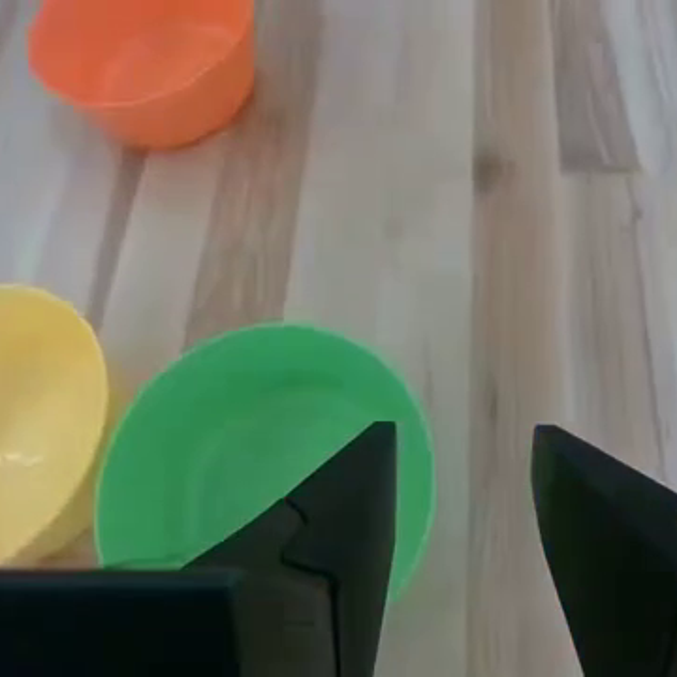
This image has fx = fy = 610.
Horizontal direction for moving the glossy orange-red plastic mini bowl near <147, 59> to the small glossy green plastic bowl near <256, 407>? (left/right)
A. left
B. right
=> B. right
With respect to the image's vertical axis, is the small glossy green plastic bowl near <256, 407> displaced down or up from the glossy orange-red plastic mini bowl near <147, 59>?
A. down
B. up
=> A. down
